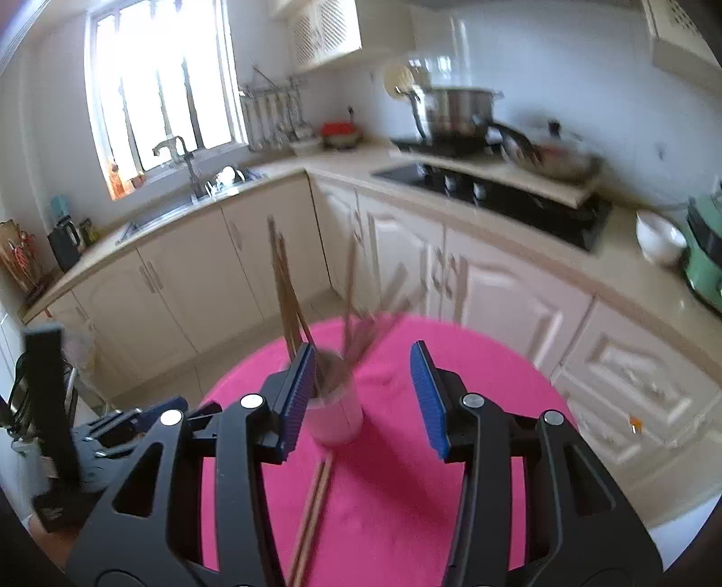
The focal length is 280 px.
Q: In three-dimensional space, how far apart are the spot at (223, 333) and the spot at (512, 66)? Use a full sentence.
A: The distance of the spot at (223, 333) from the spot at (512, 66) is about 178.6 centimeters.
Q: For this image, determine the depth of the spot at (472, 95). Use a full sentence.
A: The estimated depth of the spot at (472, 95) from the camera is 64.8 centimeters.
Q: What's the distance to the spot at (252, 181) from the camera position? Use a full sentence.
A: From where the picture was taken, the spot at (252, 181) is about 115.1 centimeters away.
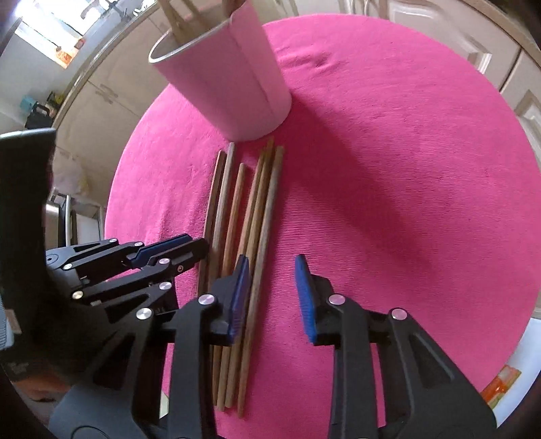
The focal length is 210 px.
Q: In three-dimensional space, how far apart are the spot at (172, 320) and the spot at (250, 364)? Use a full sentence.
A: The distance of the spot at (172, 320) from the spot at (250, 364) is about 10.8 centimeters.
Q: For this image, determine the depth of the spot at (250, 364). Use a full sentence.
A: The estimated depth of the spot at (250, 364) from the camera is 13.3 centimeters.
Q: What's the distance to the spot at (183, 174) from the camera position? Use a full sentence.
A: From where the picture was taken, the spot at (183, 174) is about 19.6 centimeters away.
